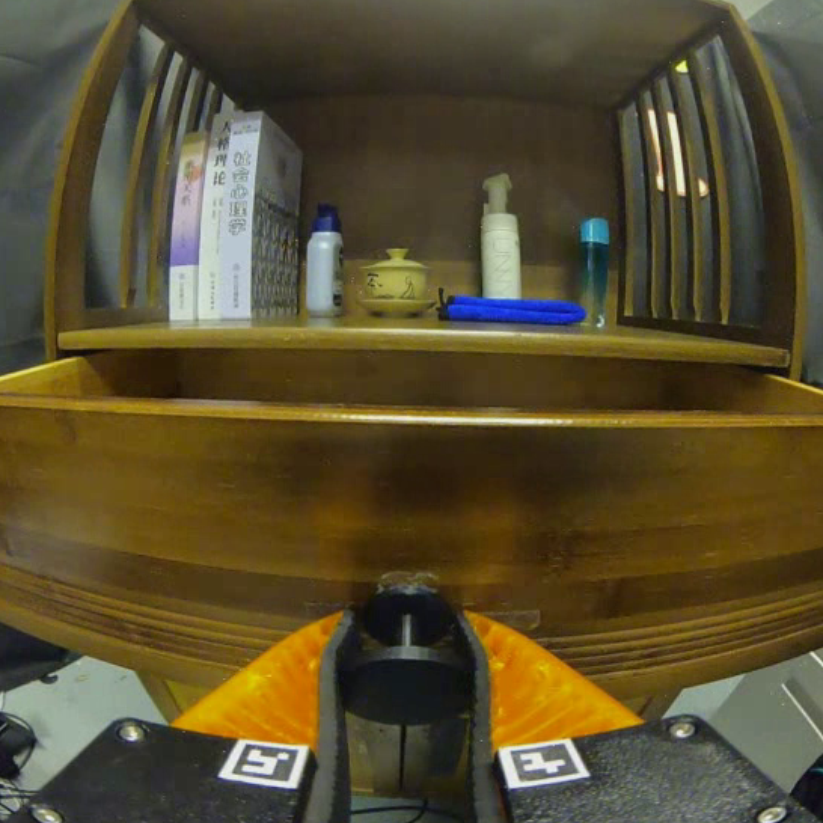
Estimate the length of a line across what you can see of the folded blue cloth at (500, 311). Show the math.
Actual span ≈ 13.9 cm
Edges: (442, 309), (584, 315)
Apparent span = sqrt((584 - 442)^2 + (315 - 309)^2) = 142 px
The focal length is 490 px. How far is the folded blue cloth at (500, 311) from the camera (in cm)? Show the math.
Distance from the camera = focal length * actual span / apparent span = 490 * 13.9 / 142 = 48.0 cm
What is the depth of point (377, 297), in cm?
51.3
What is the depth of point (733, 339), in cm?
33.6
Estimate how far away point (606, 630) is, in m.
0.15
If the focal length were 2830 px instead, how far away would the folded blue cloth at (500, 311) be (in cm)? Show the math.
Distance from the camera = focal length * actual span / apparent span = 2830 * 13.9 / 142 = 277.0 cm
